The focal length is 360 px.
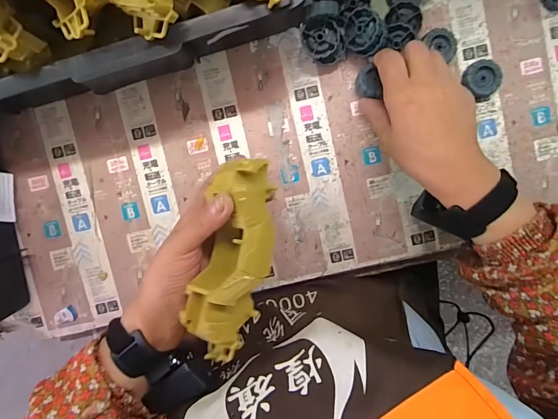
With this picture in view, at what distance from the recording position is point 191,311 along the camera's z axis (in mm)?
313

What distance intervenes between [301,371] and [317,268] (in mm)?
142

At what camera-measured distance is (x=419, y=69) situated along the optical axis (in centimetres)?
32.8

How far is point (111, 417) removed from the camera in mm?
307

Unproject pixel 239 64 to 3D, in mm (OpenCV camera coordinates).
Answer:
(-45, -163, 405)

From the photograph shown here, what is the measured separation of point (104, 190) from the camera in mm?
421

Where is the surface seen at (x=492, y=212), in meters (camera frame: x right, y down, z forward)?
(0.188, 0.003, 0.318)

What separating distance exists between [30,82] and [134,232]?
7.22 inches

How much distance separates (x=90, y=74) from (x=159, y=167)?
12.9 cm

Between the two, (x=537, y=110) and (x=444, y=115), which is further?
(x=537, y=110)

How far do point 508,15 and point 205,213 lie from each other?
15.35 inches

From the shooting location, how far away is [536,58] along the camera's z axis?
1.298 ft

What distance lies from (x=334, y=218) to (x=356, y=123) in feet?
0.36

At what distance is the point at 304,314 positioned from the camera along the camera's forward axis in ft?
1.19

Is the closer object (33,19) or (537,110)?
(33,19)

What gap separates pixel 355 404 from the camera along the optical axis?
26.6cm

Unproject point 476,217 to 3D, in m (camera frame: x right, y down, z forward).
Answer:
(0.174, 0.007, 0.318)

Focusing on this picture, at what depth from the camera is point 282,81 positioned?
0.41 meters

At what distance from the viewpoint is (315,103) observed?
408mm

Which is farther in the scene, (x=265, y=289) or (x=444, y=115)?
(x=265, y=289)

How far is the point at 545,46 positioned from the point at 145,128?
45.3 cm
